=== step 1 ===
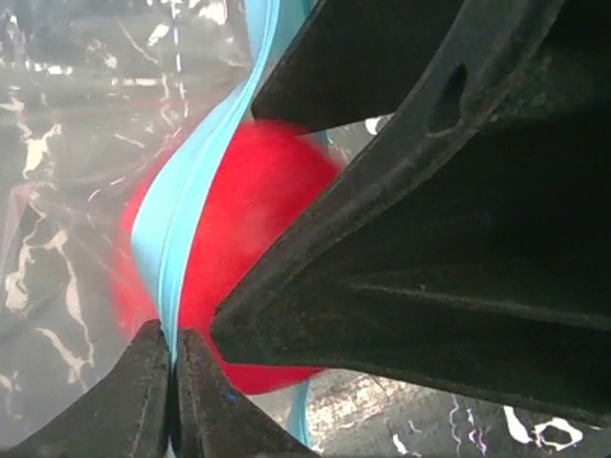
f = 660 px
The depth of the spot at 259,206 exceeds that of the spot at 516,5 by 9.0 centimetres.
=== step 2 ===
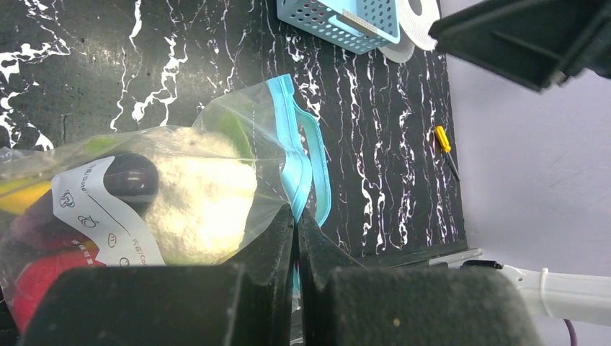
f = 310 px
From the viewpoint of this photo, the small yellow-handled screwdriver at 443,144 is 73.6 centimetres away.
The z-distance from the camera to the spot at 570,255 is 66.4 centimetres.
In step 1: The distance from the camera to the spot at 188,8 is 35.6 centimetres.
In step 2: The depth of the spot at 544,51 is 21.4 centimetres.
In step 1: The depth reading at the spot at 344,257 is 11.9 centimetres.
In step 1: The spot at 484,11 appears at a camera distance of 8.6 centimetres.
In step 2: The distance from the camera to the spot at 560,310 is 40.9 centimetres.
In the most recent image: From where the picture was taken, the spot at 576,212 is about 65.9 centimetres away.
